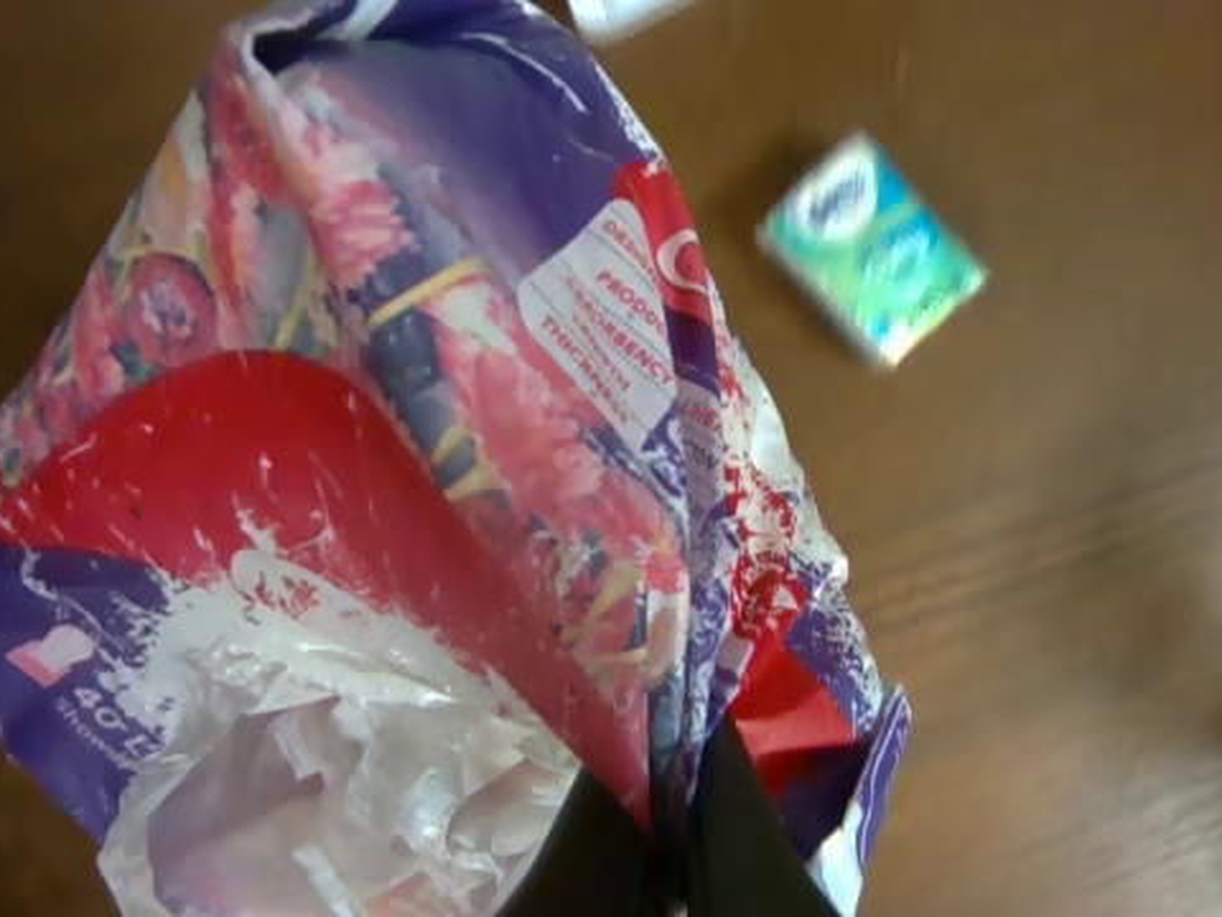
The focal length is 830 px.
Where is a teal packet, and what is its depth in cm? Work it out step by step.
Position in the image: (854, 230)
Endpoints: (803, 178), (940, 322)
Span in the image = sqrt((940 - 803)^2 + (322 - 178)^2) = 199 px
Physical span ≈ 7.8 cm
Distance = focal length * physical span / span in the image = 830 * 7.8 / 199 = 32.5 cm
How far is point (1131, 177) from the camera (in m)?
0.35
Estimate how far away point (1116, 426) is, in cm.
35.3
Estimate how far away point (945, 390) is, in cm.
35.2
